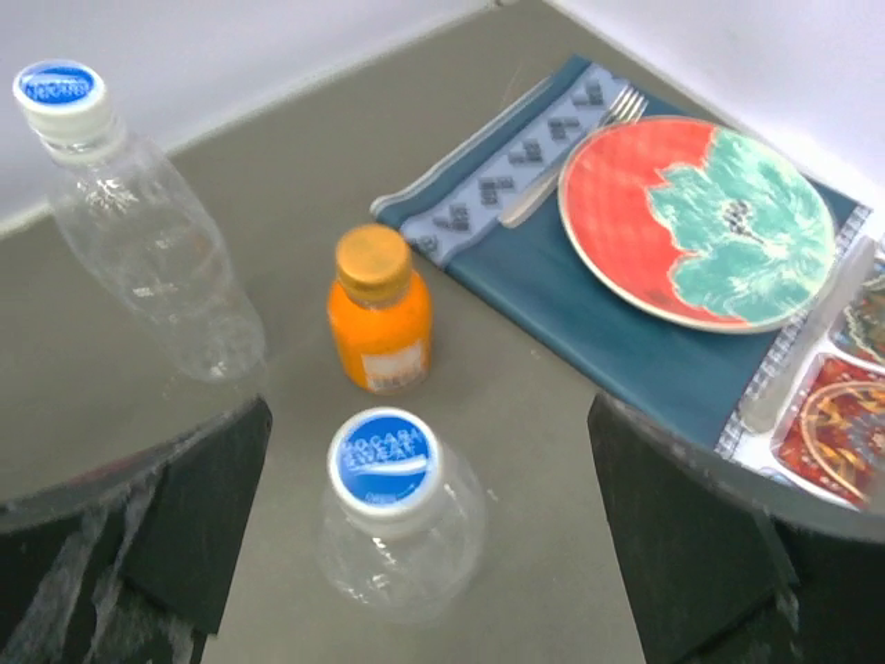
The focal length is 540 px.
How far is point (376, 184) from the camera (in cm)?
47.4
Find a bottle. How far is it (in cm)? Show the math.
Location: (133, 222)
Opposite edges: (83, 264), (184, 180)
Apparent size = sqrt((184 - 83)^2 + (264 - 180)^2) = 131 px
True size: about 6.2 cm
Depth = focal length * true size / apparent size = 540 * 6.2 / 131 = 25.6 cm
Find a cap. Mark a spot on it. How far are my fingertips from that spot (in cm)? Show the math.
Where the fingertips would meet: pixel (428, 410), depth: about 14.9 cm
Cap: pixel (374, 256), depth: about 29.0 cm
Ahead = object depth - fingertip depth = 29.0 - 14.9 = 14.1 cm
Right of the fingertips: about -3.3 cm
Down from the fingertips: about -6.3 cm
Total distance = sqrt(ahead^2 + right^2 + down^2) = sqrt(14.1^2 + (-3.3)^2 + (-6.3)^2) = 15.8 cm
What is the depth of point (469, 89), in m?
0.541
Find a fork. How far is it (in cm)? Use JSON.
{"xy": [628, 107], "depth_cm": 52.2}
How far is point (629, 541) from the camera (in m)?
0.119
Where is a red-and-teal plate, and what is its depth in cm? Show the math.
Location: (693, 220)
Opposite edges: (562, 173), (827, 273)
Apparent size = sqrt((827 - 562)^2 + (273 - 173)^2) = 283 px
True size: about 21.5 cm
Depth = focal length * true size / apparent size = 540 * 21.5 / 283 = 41.0 cm
